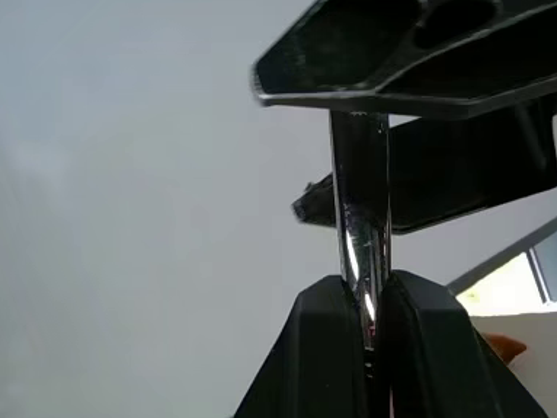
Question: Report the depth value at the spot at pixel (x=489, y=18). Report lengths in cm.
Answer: 7.2

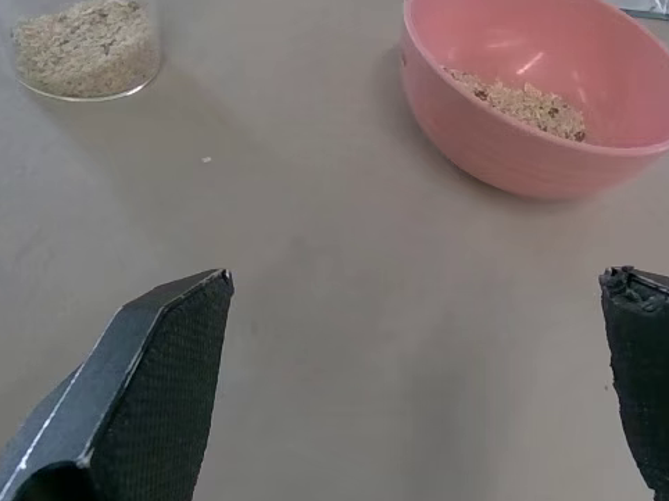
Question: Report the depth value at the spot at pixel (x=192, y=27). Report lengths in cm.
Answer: 27.7

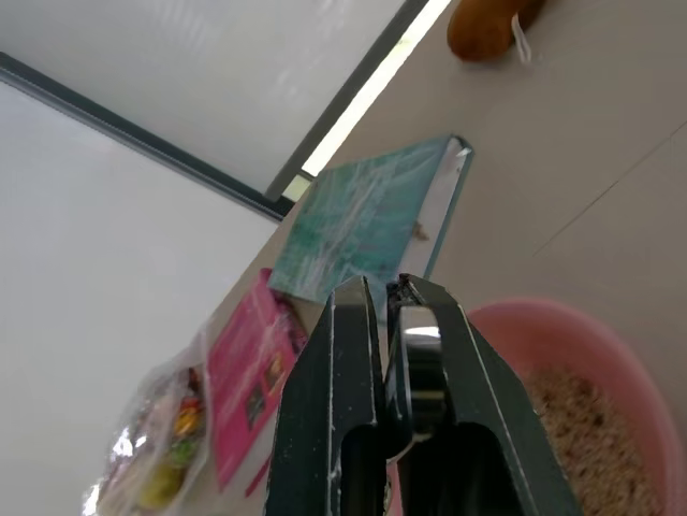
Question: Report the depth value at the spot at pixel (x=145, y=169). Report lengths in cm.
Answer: 79.2

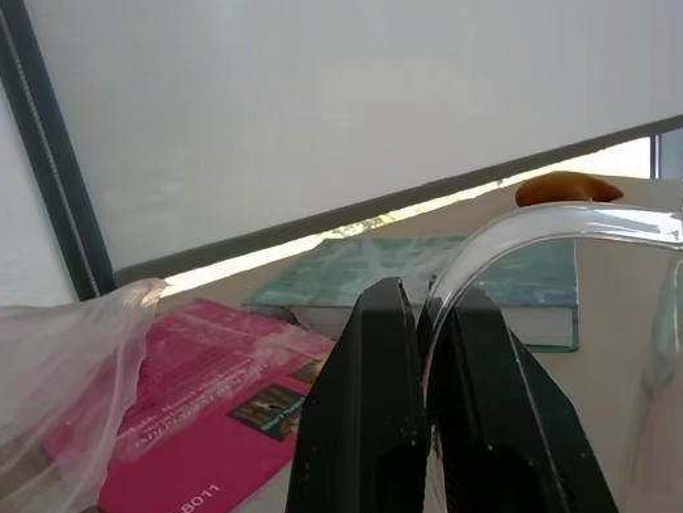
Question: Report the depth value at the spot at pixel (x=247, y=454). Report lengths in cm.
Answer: 24.0

